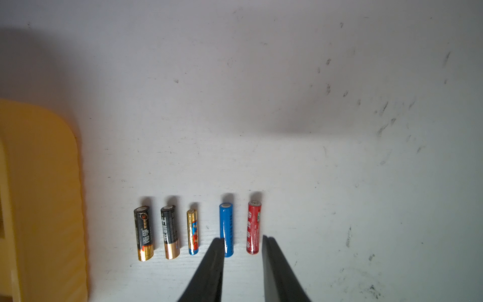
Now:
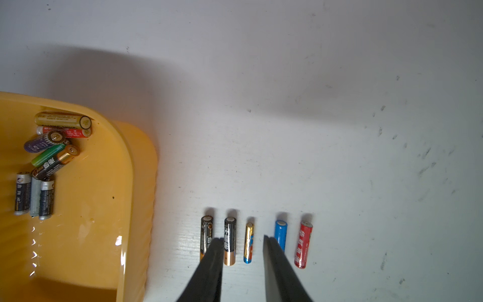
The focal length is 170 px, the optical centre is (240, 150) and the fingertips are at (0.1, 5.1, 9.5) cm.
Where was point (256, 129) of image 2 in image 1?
[187, 102]
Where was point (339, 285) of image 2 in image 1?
[302, 268]
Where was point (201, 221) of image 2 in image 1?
[134, 213]
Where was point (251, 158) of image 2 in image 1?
[186, 135]
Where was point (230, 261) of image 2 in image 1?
[173, 254]
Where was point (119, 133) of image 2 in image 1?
out of view
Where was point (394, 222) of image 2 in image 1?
[356, 192]
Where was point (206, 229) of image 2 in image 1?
[140, 221]
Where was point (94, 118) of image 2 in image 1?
out of view
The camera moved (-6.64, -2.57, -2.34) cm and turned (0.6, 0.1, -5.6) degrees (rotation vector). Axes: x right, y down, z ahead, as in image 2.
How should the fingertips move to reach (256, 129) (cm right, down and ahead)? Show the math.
Match in image 1: (187, 102)
Lens distortion: small
With the camera's turn undone = (187, 102) rotated by (-0.6, -0.1, 5.6) degrees = (192, 99)
Disparity in x = 192 − 256 = -64 px
Pixels from centre = 192 − 240 = -48 px
Depth = (focal length × move right − pixels from centre × move ahead) / disparity = (170 × (-6.64) − (-48) × (-2.34)) / (-64) = (-1128.8 − 112.32) / (-64) = -1241.12 / (-64) = 19.4 cm
Right of the camera ≈ 1.9 cm
Down from the camera ≈ -2.2 cm
Offset = (right, down, depth) − fingertips = (1.9, -2.2, 19.4) − (0.1, 5.1, 9.5) = (1.8, -7.3, 9.9) cm
Is that point where the fingertips would close? no
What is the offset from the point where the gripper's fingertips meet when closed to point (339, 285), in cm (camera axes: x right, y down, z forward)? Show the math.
Match in image 1: (302, 268)
Lens distortion: small
With the camera's turn undone = (302, 268) rotated by (-0.6, -0.1, 5.6) degrees = (290, 276)
Disparity in x = 290 − 339 = -49 px
Pixels from centre = 290 − 240 = 50 px
Depth = (focal length × move right − pixels from centre × move ahead) / disparity = (170 × (-6.64) − 50 × (-2.34)) / (-49) = (-1128.8 − (-117)) / (-49) = -1011.8 / (-49) = 20.6 cm
Right of the camera ≈ 12.1 cm
Down from the camera ≈ 15.4 cm
Offset = (right, down, depth) − fingertips = (12.1, 15.4, 20.6) − (0.1, 5.1, 9.5) = (12.0, 10.3, 11.1) cm
Is that point where the fingertips would close? no
